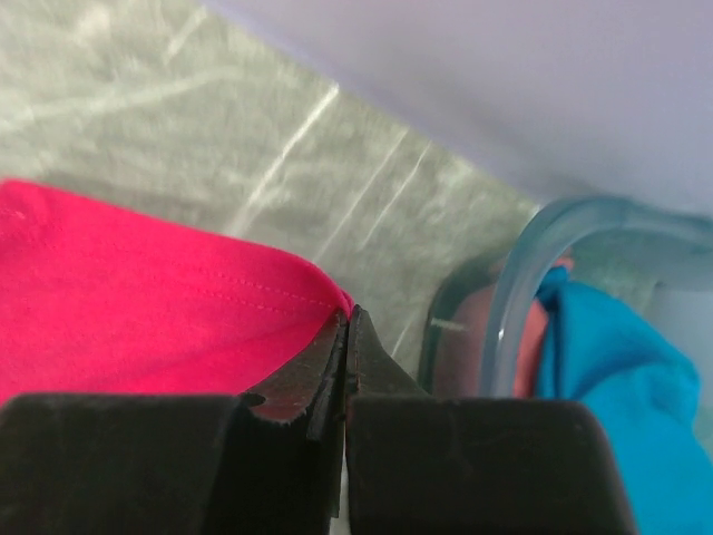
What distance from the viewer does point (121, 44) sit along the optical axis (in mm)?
178

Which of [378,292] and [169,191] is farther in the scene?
[378,292]

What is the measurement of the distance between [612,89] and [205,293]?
7.49 inches

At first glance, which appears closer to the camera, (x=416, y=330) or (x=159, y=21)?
(x=159, y=21)

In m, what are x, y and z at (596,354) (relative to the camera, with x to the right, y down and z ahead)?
(0.114, 0.044, 0.215)

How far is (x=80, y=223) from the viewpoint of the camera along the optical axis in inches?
6.81

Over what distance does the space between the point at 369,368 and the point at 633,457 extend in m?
0.175

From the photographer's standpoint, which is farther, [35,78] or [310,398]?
[35,78]

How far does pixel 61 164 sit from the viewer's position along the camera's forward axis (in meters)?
0.171

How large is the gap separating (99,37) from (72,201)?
6.7 centimetres

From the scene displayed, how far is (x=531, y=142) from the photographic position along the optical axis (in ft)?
0.765

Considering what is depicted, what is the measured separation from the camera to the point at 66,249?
0.171m

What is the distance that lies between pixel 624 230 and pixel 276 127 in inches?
6.96

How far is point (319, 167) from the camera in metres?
0.223

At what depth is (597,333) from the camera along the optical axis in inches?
8.80

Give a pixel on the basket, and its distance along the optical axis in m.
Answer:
[624, 379], 0.202 m

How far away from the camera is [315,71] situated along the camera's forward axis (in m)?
0.219

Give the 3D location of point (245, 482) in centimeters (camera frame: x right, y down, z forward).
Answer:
(-1.1, 1.9, 3.8)
